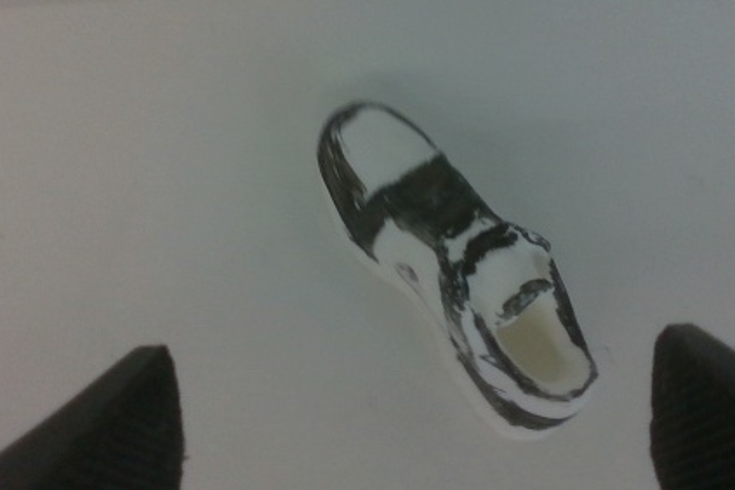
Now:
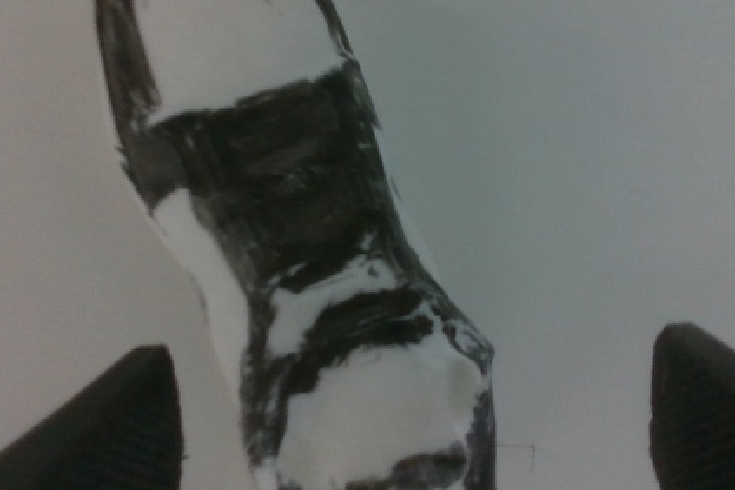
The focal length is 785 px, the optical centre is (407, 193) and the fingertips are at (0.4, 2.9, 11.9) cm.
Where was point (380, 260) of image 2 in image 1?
[485, 217]
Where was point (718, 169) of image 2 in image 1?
[655, 172]
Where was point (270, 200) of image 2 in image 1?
[428, 210]
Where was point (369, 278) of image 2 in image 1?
[483, 225]
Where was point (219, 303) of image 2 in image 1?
[419, 261]
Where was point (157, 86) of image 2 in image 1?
[363, 183]
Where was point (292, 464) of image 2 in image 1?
[476, 304]
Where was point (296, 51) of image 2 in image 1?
[417, 152]
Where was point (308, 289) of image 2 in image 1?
[458, 236]
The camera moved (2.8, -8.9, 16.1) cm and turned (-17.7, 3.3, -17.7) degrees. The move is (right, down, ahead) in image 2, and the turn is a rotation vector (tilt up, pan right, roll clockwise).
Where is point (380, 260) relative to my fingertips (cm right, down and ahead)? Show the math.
In image 1: (485, 217)
Lens distortion: small
Corrected for the turn = (485, 217) rotated by (17.7, -3.3, 17.7) degrees = (469, -10)
Disparity in y = -10 − 260 = -270 px
Pixels from centre = -10 − 193 = -203 px
Depth = (focal length × move down − pixels from centre × move ahead) / disparity = (785 × (-8.9) − (-203) × 16.1) / (-270) = (-6986.5 − (-3268.3)) / (-270) = -3718.2 / (-270) = 13.8 cm
Right of the camera = (x − centre x) × depth / focal length = (380 − 407) × 13.8 / 785 = -0.5 cm
Down from the camera = (y − centre y) × depth / focal length = (260 − 193) × 13.8 / 785 = 1.2 cm
From the fingertips = (right, down, depth) − fingertips = (-0.5, 1.2, 13.8) − (0.4, 2.9, 11.9) = (-0.9, -1.7, 1.9) cm
Between the fingers? no
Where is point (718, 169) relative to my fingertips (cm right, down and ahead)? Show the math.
In image 1: (655, 172)
Lens distortion: small
Corrected for the turn = (655, 172) rotated by (17.7, -3.3, 17.7) degrees = (648, 0)
Disparity in y = 0 − 169 = -169 px
Pixels from centre = 0 − 193 = -193 px
Depth = (focal length × move down − pixels from centre × move ahead) / disparity = (785 × (-8.9) − (-193) × 16.1) / (-169) = (-6986.5 − (-3107.3)) / (-169) = -3879.2 / (-169) = 23.0 cm
Right of the camera = (x − centre x) × depth / focal length = (718 − 407) × 23.0 / 785 = 9.1 cm
Down from the camera = (y − centre y) × depth / focal length = (169 − 193) × 23.0 / 785 = -0.7 cm
From the fingertips = (right, down, depth) − fingertips = (9.1, -0.7, 23.0) − (0.4, 2.9, 11.9) = (8.7, -3.6, 11.1) cm
Between the fingers? no
